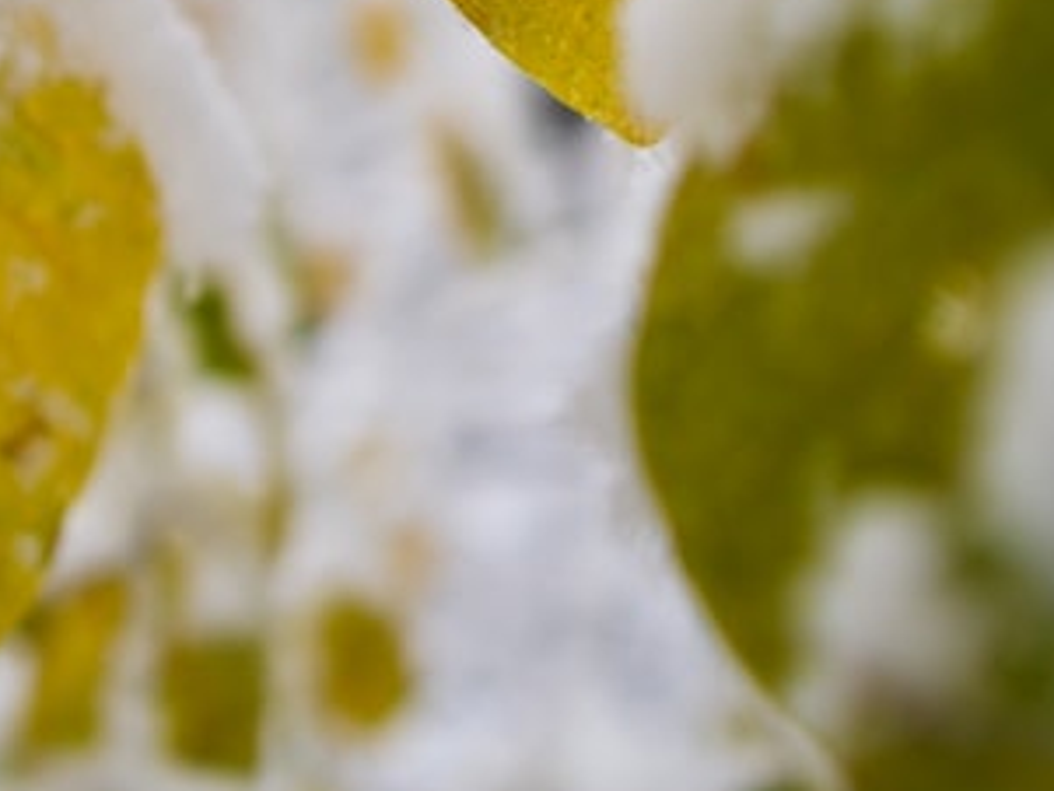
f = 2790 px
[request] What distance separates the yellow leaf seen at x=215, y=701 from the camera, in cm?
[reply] 47.9 cm.
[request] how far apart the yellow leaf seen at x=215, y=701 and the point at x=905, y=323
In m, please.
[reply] 0.322 m.
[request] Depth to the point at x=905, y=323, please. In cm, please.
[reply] 17.5 cm.
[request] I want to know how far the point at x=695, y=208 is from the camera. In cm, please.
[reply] 18.5 cm.
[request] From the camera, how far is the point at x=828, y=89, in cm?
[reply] 18.0 cm.
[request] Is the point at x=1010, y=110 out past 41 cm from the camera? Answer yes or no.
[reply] No.
